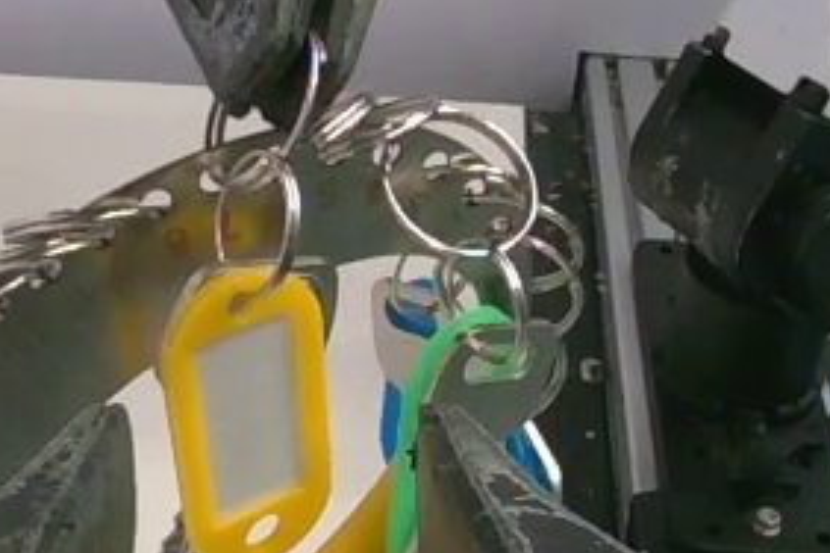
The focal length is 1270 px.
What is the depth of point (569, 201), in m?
0.682
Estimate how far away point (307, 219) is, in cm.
16.4
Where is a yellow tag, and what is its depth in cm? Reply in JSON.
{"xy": [239, 351], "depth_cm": 16.3}
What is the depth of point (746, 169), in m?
0.440
